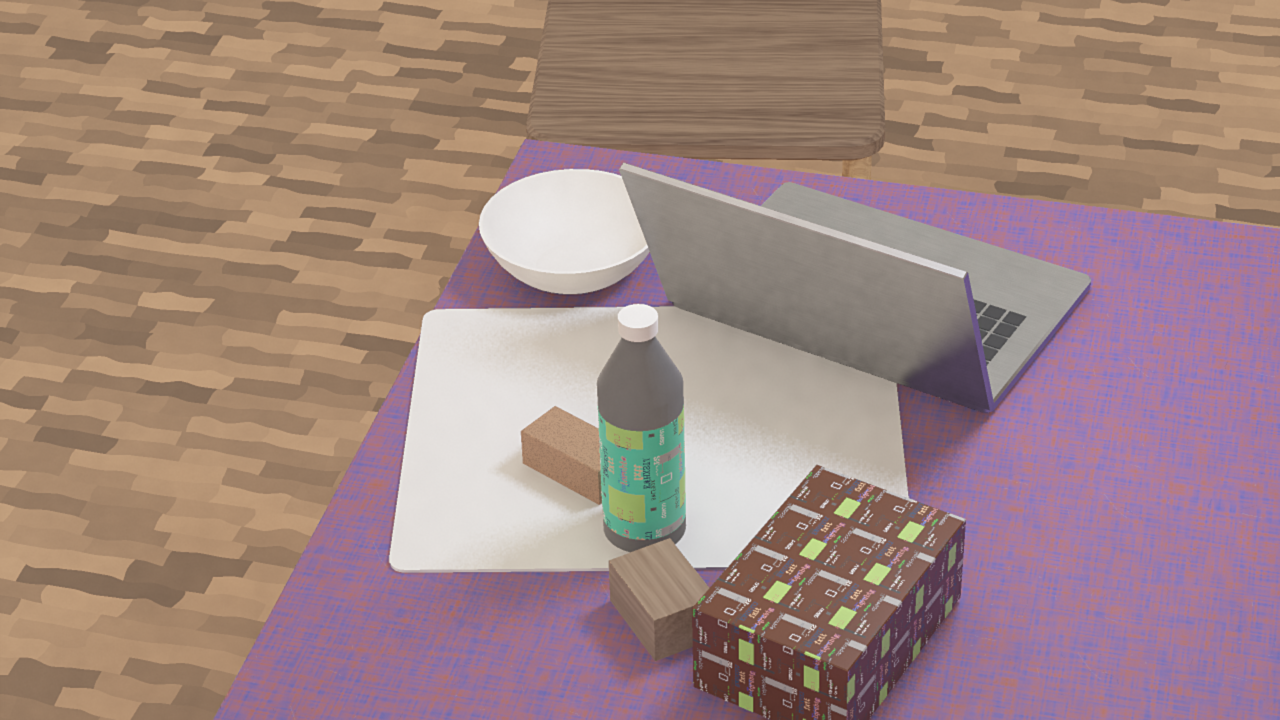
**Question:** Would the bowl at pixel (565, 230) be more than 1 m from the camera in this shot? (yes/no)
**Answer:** yes

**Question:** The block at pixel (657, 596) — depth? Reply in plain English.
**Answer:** 1.89 m.

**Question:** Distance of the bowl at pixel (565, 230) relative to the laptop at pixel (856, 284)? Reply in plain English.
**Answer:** The distance is about 0.39 m.

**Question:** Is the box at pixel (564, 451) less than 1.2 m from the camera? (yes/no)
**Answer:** no

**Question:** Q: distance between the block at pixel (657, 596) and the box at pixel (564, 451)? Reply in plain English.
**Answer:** 0.19 m

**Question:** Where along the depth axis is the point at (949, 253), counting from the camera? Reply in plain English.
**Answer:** It's roughly 2.28 m from the lens.

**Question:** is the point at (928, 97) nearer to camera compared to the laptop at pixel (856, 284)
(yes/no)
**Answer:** no

